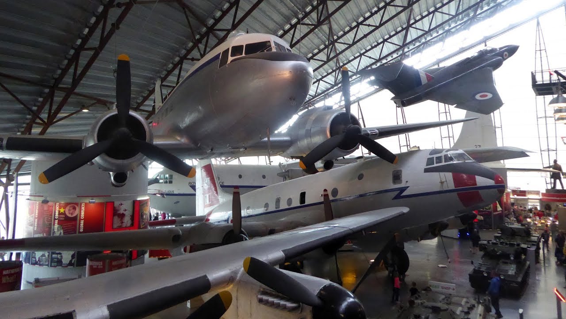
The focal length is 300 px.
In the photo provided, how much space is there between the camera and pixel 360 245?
974 centimetres

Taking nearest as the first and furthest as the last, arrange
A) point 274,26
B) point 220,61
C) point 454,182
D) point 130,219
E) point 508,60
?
point 220,61 < point 454,182 < point 130,219 < point 274,26 < point 508,60

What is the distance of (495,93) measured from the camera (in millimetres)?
15930

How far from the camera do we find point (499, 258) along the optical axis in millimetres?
10797

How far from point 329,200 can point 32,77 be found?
38.4 ft

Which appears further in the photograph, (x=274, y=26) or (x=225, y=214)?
(x=274, y=26)

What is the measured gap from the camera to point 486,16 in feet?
65.8

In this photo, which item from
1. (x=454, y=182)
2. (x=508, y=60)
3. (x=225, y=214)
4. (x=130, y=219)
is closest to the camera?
(x=454, y=182)

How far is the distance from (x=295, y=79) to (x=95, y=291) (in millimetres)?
4251

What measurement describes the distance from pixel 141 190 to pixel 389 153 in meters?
8.27

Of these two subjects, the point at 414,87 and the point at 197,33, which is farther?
the point at 414,87

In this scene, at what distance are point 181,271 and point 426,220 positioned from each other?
7236 mm

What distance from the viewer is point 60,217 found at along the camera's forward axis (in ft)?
29.5

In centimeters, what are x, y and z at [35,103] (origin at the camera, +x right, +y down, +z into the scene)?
(-1057, -239, 1269)

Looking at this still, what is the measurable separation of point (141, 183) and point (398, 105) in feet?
43.0

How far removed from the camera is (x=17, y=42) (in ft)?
29.9

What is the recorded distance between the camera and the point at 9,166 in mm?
15039

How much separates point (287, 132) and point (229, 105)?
3405mm

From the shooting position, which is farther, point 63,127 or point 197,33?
point 63,127

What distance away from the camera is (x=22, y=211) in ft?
32.1

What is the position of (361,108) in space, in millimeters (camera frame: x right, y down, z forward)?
(7030, -4535, 26641)

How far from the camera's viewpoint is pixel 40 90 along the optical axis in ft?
39.3

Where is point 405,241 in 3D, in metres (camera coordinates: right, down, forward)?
(4.31, 2.88, 10.45)
